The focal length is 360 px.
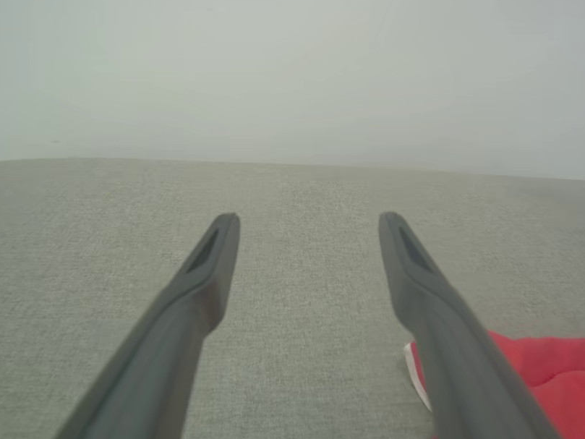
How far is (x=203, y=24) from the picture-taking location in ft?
1.763

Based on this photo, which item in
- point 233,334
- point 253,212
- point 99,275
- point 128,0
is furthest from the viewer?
point 128,0

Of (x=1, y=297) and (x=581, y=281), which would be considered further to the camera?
(x=581, y=281)

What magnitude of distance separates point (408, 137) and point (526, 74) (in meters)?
0.238

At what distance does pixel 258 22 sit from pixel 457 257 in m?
0.456

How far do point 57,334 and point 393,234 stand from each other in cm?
23.0

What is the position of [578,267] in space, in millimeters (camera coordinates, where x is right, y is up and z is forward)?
(264, -45, 307)

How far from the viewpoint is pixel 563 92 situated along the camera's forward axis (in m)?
0.616

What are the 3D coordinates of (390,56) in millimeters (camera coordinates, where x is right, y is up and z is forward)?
(164, 274, 572)

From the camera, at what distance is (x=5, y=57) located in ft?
1.837

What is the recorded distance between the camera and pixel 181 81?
23.16 inches

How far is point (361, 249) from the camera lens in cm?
31.1

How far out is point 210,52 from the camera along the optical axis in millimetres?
561

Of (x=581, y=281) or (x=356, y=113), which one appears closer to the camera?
(x=581, y=281)

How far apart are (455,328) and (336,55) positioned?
58.3 centimetres

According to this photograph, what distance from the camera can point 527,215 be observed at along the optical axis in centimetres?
38.3

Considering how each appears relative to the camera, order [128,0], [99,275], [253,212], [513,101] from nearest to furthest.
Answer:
1. [99,275]
2. [253,212]
3. [128,0]
4. [513,101]

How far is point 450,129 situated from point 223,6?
45.0cm

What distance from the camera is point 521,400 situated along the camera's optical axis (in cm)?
5.4

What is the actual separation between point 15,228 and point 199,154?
0.375 meters

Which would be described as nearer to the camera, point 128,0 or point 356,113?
point 128,0

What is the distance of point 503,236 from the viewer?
0.341 metres

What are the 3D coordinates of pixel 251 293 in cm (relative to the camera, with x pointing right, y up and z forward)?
(-2.9, -5.4, 26.6)
